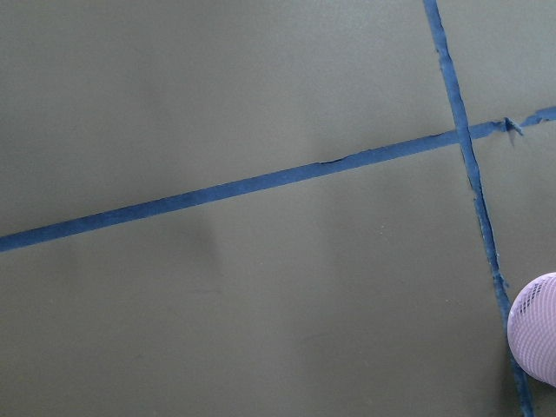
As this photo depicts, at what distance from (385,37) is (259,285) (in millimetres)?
199

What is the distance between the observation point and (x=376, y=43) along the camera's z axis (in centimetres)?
29.1

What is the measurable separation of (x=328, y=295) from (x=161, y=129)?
0.16 metres

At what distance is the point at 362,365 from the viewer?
286 mm

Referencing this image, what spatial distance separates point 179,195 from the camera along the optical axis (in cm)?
27.8

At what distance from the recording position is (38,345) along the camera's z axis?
26.9cm

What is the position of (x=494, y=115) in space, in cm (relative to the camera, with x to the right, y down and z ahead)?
(15.9, -7.0, 29.7)

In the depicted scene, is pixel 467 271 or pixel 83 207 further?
pixel 467 271

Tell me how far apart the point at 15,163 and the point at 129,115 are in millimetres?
82

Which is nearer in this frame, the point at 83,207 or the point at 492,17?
the point at 83,207

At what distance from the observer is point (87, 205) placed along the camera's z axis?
0.896 feet

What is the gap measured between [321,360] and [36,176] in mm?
232

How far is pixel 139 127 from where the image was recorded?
277 mm

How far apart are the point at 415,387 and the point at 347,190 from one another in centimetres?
15.0

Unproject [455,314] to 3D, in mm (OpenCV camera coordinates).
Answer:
(128, 75, 292)

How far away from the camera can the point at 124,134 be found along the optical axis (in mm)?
276

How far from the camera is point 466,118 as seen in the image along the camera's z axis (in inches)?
11.61

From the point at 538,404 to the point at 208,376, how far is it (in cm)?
24.2

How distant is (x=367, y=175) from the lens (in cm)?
28.9

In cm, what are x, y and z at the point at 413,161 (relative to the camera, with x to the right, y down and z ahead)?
(9.7, -3.6, 29.1)
